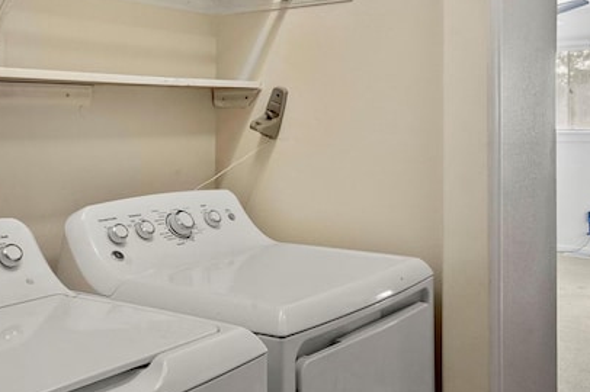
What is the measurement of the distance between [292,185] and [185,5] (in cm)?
67

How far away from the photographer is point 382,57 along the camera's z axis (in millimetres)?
1840

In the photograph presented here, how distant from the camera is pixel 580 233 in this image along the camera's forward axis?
21.5 ft

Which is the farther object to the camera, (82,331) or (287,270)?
(287,270)

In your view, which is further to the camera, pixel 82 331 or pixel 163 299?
pixel 163 299

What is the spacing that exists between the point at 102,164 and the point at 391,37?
89 centimetres

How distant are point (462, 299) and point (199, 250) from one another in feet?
2.23

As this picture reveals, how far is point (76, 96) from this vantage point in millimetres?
1756

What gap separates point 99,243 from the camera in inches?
60.7

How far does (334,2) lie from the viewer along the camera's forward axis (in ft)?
6.27

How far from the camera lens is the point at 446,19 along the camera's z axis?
1.62m

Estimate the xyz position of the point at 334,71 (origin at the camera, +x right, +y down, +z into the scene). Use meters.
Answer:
(0.12, -0.37, 1.93)

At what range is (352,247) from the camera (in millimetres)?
1937

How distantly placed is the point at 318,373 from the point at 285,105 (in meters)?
1.00

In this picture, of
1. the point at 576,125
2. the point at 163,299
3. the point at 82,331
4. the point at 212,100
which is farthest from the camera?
the point at 576,125

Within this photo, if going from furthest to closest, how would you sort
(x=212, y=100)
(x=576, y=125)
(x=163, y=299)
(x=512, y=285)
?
(x=576, y=125) > (x=212, y=100) > (x=512, y=285) > (x=163, y=299)

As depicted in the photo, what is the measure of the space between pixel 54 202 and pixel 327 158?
78 cm

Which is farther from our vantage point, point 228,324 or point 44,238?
point 44,238

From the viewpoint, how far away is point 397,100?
5.96ft

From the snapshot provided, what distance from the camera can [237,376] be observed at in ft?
3.47

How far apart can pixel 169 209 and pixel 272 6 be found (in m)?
0.74

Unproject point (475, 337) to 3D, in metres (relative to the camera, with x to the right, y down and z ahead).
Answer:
(0.44, 0.34, 1.64)

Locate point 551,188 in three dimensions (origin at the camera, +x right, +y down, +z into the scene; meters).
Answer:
(0.79, -0.03, 2.06)
